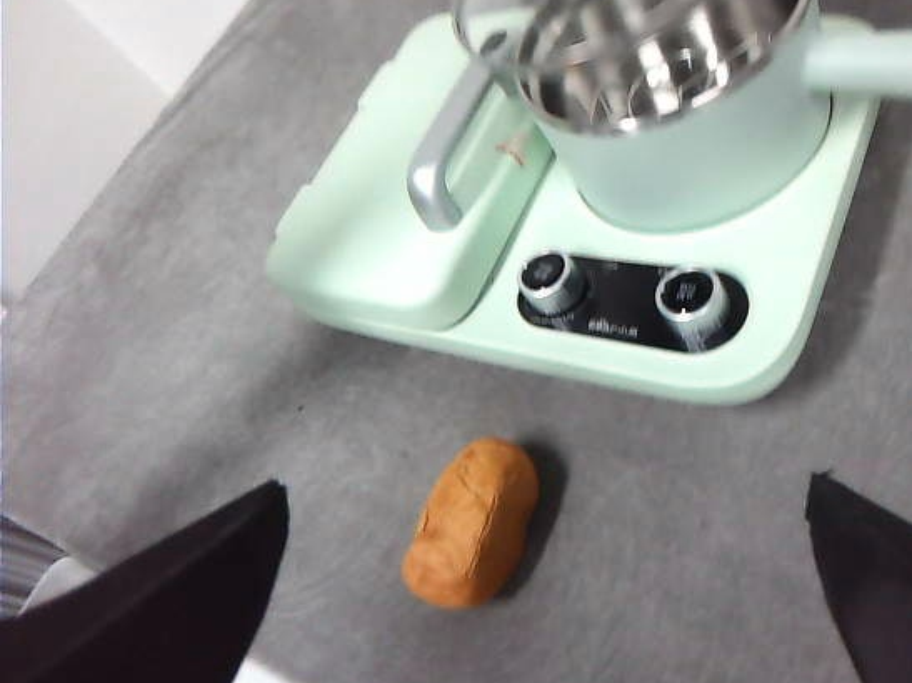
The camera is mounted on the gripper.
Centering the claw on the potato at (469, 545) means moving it 3.9 centimeters to the left and 16.8 centimeters down.
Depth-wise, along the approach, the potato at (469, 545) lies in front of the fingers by 20.6 centimeters.
